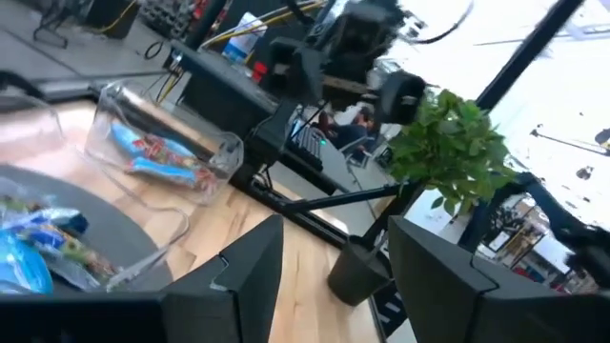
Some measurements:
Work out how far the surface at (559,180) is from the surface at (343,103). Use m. About 4.07 m
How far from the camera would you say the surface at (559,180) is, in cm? About 338 cm
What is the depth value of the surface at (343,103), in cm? About 38 cm
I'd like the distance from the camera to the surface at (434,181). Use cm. About 50 cm
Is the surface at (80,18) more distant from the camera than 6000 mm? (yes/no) No
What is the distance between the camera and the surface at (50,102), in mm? About 552 mm
